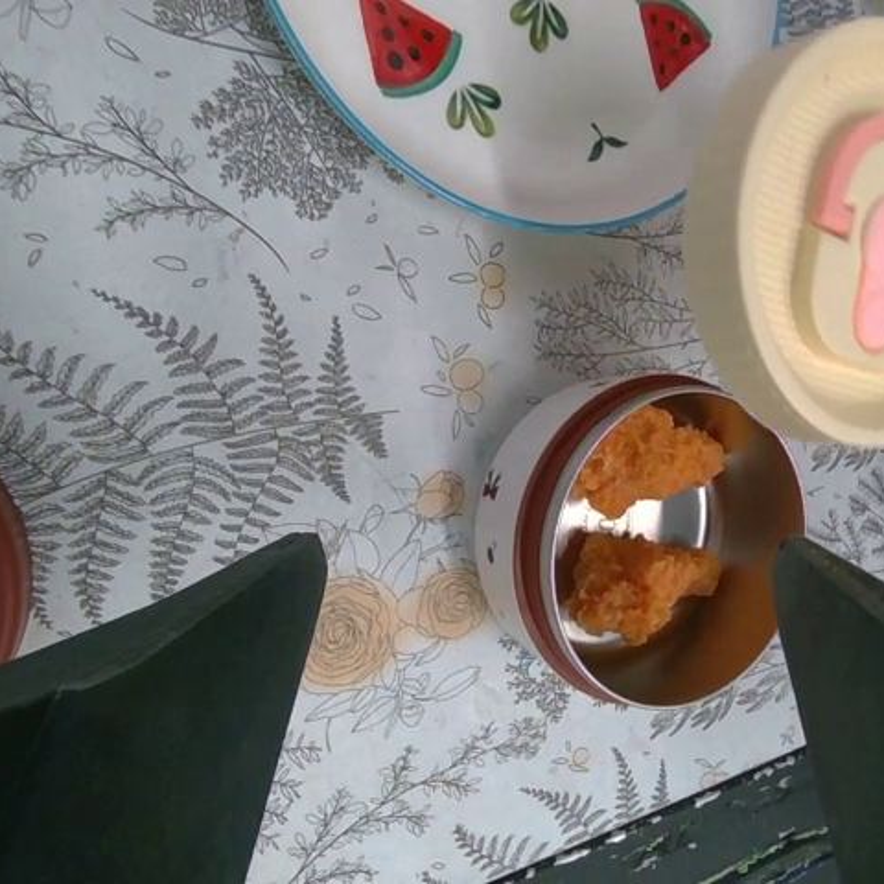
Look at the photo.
Query: Which edge of the photo, left or right, is the low steel bowl at [732, 516] farther from?
(1) left (2) right
Result: 1
Query: To hold on to the cream lid at [851, 161] with a single half-width crop, which side should I cut away, left or right?
(1) left (2) right
Result: 1
Query: Pulling the low steel bowl at [732, 516] toward the side edge of the photo it's farthest from: right or left?
(1) right (2) left
Result: 2
